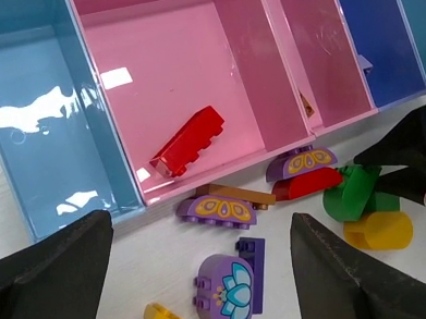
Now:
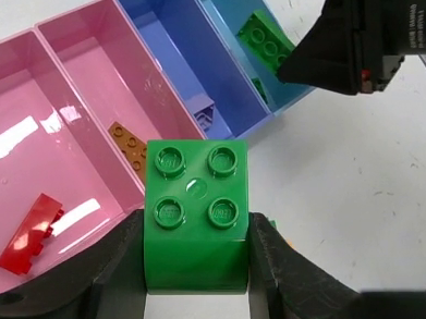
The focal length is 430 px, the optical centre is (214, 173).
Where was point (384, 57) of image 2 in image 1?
out of view
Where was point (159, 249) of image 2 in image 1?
moved
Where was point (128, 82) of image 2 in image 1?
[294, 28]
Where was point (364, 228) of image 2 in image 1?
out of view
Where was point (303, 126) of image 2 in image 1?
out of view
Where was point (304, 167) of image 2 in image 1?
out of view
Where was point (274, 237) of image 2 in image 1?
on the gripper
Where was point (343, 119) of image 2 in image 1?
out of view
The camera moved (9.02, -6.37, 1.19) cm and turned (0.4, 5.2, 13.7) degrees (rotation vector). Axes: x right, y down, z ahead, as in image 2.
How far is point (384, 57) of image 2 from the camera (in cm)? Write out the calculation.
Match in image 1: out of view, so can't triangulate
Depth ≈ 29.5 cm
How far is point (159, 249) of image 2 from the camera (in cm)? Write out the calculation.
Match in image 1: it moved, so can't triangulate
Depth ≈ 12.7 cm
